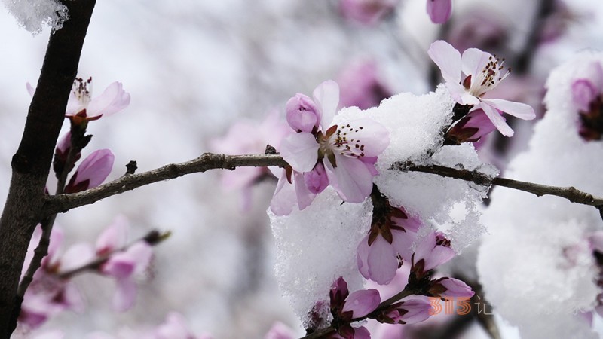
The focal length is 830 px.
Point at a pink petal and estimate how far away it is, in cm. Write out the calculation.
Pixel: (512, 108)
Edges: (482, 99), (535, 115)
Size in pixels = sqrt((535 - 482)**2 + (115 - 99)**2) = 55 px
True size ~ 1.7 cm
Depth = focal length * true size / size in pixels = 830 * 1.7 / 55 = 25.7 cm
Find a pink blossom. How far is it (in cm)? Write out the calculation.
Pixel: (332, 151)
Edges: (277, 213), (361, 118)
Size in pixels = sqrt((361 - 277)**2 + (213 - 118)**2) = 127 px
True size ~ 3.7 cm
Depth = focal length * true size / size in pixels = 830 * 3.7 / 127 = 24.2 cm
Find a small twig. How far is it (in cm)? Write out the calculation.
Pixel: (155, 178)
Edges: (44, 207), (277, 155)
Size in pixels = sqrt((277 - 44)**2 + (207 - 155)**2) = 239 px
True size ~ 6.7 cm
Depth = focal length * true size / size in pixels = 830 * 6.7 / 239 = 23.3 cm
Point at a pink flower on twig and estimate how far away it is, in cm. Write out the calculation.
Pixel: (477, 82)
Edges: (433, 42), (531, 119)
Size in pixels = sqrt((531 - 433)**2 + (119 - 42)**2) = 125 px
True size ~ 3.8 cm
Depth = focal length * true size / size in pixels = 830 * 3.8 / 125 = 25.2 cm
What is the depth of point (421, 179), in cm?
25.1
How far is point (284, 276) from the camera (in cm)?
26.1
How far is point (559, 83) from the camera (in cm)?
36.6
